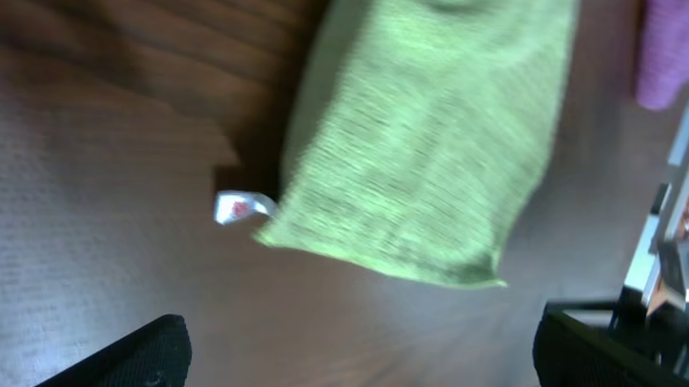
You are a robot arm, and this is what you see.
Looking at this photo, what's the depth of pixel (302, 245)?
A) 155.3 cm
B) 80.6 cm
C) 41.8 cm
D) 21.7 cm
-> D) 21.7 cm
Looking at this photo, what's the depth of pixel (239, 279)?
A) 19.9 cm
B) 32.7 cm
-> A) 19.9 cm
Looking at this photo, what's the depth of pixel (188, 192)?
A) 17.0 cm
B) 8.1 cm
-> A) 17.0 cm
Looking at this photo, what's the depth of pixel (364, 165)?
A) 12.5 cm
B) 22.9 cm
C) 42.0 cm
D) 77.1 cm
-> B) 22.9 cm
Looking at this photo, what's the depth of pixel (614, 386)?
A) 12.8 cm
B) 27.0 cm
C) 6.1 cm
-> C) 6.1 cm
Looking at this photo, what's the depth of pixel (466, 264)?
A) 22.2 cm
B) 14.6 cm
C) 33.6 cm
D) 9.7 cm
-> C) 33.6 cm
